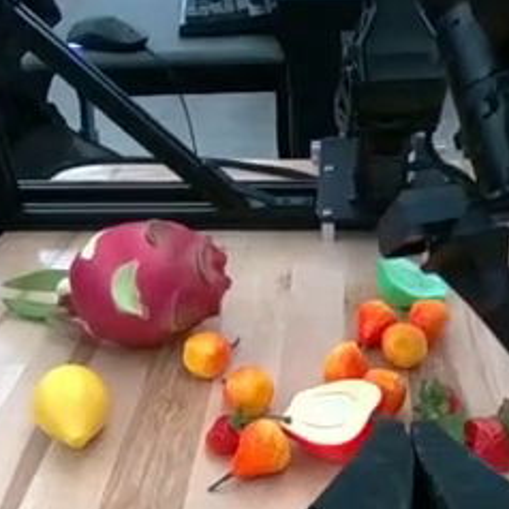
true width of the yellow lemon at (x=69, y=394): 4.3 centimeters
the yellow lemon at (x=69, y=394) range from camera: 40.3 centimeters
